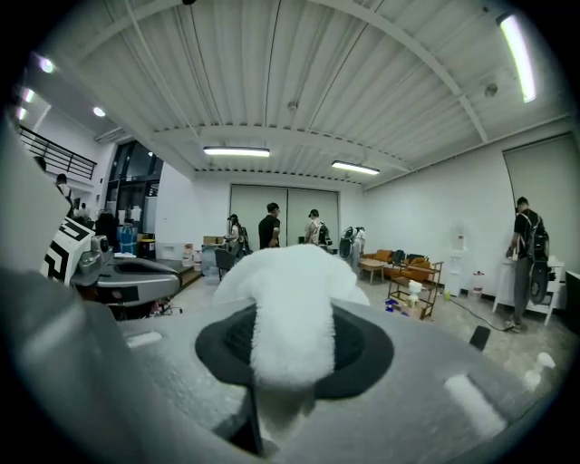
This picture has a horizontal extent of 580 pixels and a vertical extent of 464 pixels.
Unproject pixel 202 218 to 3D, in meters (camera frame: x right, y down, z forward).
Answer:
(-2.573, -0.255, 3.518)

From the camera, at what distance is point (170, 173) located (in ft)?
10.767

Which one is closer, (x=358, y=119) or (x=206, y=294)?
(x=358, y=119)

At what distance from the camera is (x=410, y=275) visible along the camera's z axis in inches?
90.24

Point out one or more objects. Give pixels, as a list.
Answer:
- towel (290, 300)

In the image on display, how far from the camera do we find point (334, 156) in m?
2.859

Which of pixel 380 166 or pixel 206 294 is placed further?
pixel 380 166

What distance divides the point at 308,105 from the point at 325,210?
3301mm

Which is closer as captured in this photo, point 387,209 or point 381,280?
point 381,280

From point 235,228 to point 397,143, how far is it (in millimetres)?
3990

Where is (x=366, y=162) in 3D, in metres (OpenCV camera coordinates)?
(1.826, -1.612, 2.984)

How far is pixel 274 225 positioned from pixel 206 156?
7.937ft

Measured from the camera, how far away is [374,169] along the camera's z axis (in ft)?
8.597

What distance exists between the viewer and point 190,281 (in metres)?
2.444

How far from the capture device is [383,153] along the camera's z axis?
2.444 meters

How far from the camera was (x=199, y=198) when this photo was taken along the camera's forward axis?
350.9 cm

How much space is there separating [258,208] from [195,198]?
1926 mm

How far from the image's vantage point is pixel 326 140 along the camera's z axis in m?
2.176
